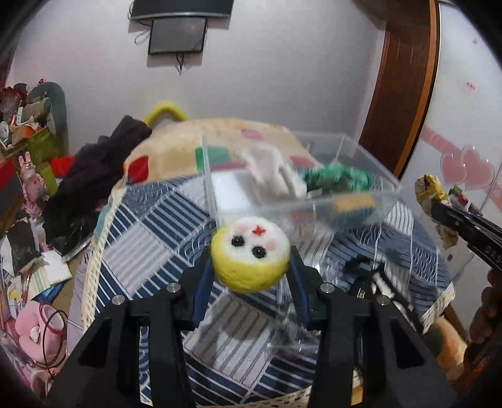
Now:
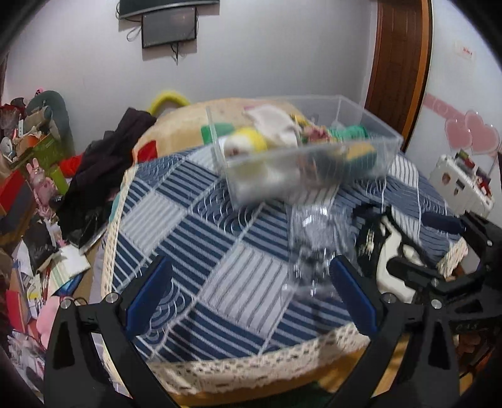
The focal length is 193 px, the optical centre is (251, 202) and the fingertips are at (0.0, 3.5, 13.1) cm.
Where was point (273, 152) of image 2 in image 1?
[266, 202]
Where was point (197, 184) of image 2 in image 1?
[186, 222]
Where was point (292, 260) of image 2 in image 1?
[280, 317]
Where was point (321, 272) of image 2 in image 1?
[307, 332]
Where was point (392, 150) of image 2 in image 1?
[391, 200]
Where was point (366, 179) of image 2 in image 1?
[362, 228]
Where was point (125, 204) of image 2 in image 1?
[109, 232]
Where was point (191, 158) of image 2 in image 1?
[181, 189]
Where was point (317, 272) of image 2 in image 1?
[303, 332]
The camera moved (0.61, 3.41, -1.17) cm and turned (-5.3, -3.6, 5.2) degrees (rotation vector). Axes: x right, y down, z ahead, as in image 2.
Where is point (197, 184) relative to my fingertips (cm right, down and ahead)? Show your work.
In image 1: (186, 222)
Lens distortion: too large to triangulate
Estimated depth: about 25.4 cm
Right of the camera: about -7.3 cm
Down from the camera: about -2.5 cm
From the fingertips = (right, down, depth) - fingertips = (-7.3, -2.5, 25.4) - (0.0, 3.5, 13.1) = (-7.3, -6.0, 12.3) cm
If I closed now, would that point be between the fingertips? no
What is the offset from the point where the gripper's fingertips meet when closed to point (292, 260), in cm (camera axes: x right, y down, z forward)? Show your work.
In image 1: (280, 317)
Lens distortion: too large to triangulate
Estimated depth: about 17.3 cm
Right of the camera: about 3.9 cm
Down from the camera: about 5.4 cm
From the fingertips = (right, down, depth) - fingertips = (3.9, 5.4, 17.3) - (0.0, 3.5, 13.1) = (3.9, 1.9, 4.2) cm
If I closed now, would that point be between the fingertips? no
